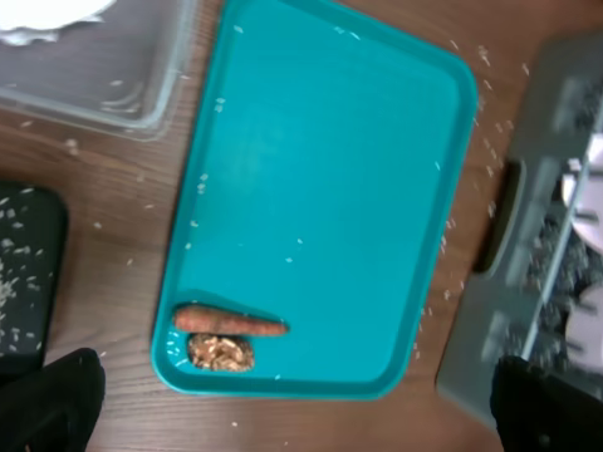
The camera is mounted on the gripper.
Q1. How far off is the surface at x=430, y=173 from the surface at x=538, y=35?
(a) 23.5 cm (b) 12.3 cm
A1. (a) 23.5 cm

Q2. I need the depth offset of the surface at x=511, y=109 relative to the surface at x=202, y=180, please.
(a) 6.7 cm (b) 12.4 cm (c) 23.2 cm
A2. (b) 12.4 cm

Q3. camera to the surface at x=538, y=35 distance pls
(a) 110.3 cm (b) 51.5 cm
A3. (b) 51.5 cm

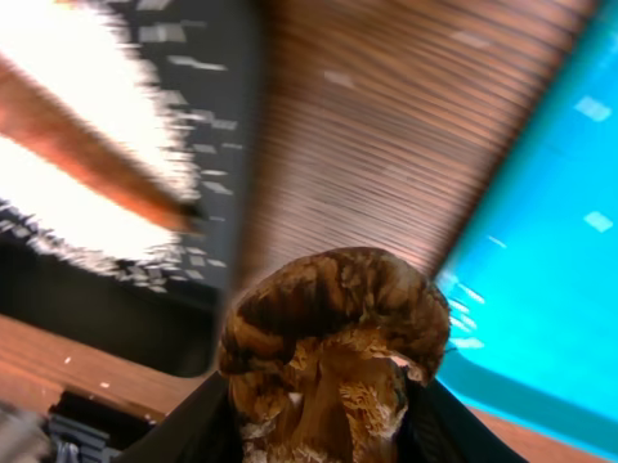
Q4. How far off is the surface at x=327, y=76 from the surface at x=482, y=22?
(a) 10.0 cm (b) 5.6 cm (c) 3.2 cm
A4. (b) 5.6 cm

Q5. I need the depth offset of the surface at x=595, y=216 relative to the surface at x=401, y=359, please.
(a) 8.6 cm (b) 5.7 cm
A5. (a) 8.6 cm

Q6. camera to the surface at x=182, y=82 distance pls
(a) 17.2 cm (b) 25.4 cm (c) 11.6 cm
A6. (a) 17.2 cm

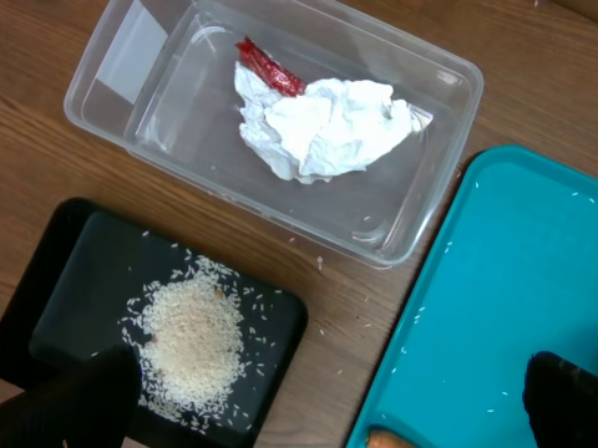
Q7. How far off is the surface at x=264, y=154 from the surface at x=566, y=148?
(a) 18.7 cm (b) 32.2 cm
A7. (b) 32.2 cm

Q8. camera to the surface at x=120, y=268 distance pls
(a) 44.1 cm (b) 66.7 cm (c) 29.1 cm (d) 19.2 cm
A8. (a) 44.1 cm

